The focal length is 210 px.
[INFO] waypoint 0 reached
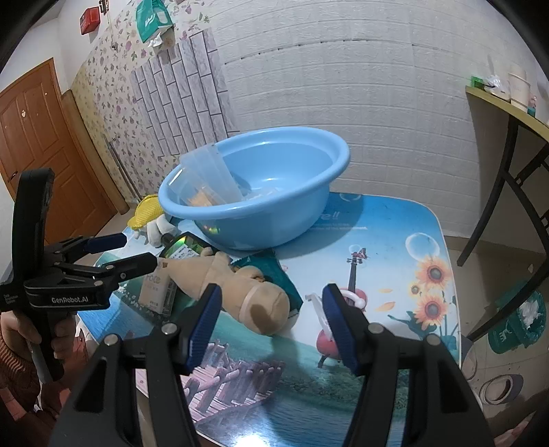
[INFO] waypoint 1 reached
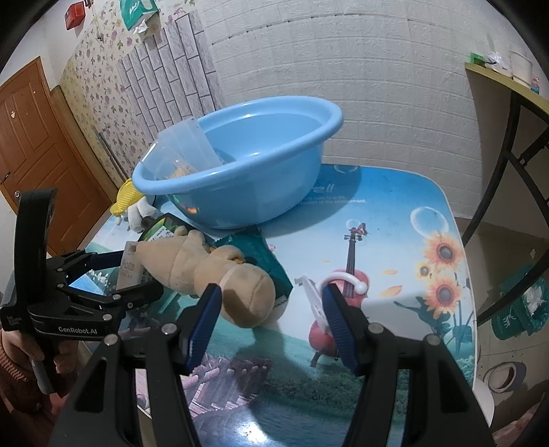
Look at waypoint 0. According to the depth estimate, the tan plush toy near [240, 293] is 168 mm from the camera.
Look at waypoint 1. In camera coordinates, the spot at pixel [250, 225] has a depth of 219 mm.
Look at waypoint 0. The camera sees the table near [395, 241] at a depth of 233 mm.
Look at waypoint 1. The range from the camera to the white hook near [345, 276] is 164 mm.
